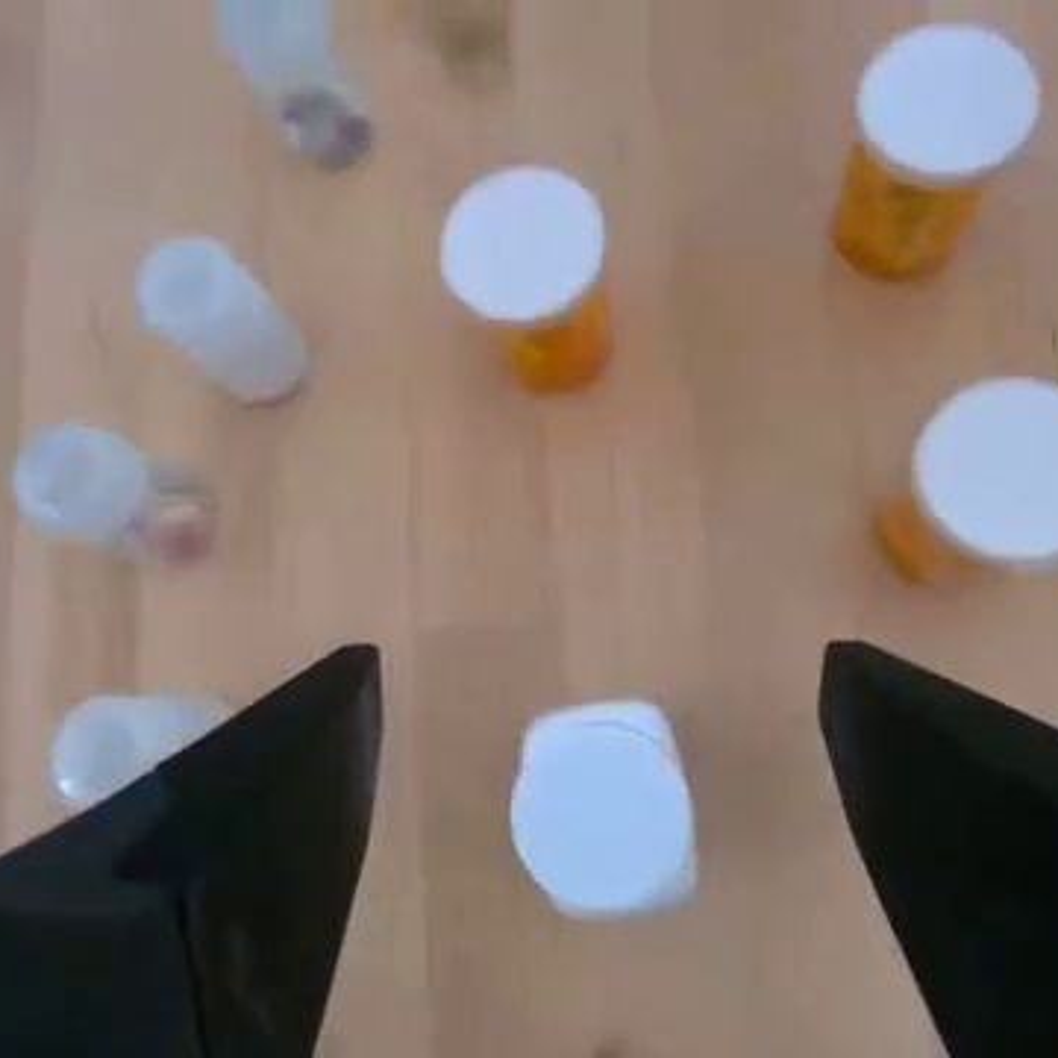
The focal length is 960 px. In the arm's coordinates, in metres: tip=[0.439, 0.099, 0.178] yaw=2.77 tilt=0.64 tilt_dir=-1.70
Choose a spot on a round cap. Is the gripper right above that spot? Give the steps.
Round cap: at (524, 224)
Spot straight below the gripper: (665, 735)
Gap right in the image ≈ -0.033 m
Gap up in the image ≈ 0.134 m
Image right, in the arm's axes = (cos(yaw), sin(yaw)) = (cos(2.77), sin(2.77)) = (-0.932, 0.363)
Image up, in the arm's axes = (-sin(yaw), cos(yaw)) = (-0.363, -0.932)
Move = gap right × image right + gap up × image up = -0.033 × (-0.932, 0.363) + 0.134 × (-0.363, -0.932) = (-0.018, -0.137) m
Goal = tip + move = (0.439, 0.099) + (-0.018, -0.137) = (0.421, -0.038) m
Length of the move = √((-0.018)² + (-0.137)²) = 0.138 m
Lined up (within 0.02 m)? 0.138 ≥ 0.02, so no
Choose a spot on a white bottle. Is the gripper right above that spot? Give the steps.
White bottle: at (213, 312)
Spot straight below the gripper: (665, 735)
Gap right in the image ≈ -0.124 m
Gap up in the image ≈ 0.119 m
Image right, in the arm's axes = (cos(yaw), sin(yaw)) = (cos(2.77), sin(2.77)) = (-0.932, 0.363)
Image up, in the arm's axes = (-sin(yaw), cos(yaw)) = (-0.363, -0.932)
Move = gap right × image right + gap up × image up = -0.124 × (-0.932, 0.363) + 0.119 × (-0.363, -0.932) = (0.072, -0.156) m
Goal = tip + move = (0.439, 0.099) + (0.072, -0.156) = (0.511, -0.057) m
Length of the move = √(0.072² + (-0.156)²) = 0.172 m
Lined up (within 0.02 m)? 0.172 ≥ 0.02, so no
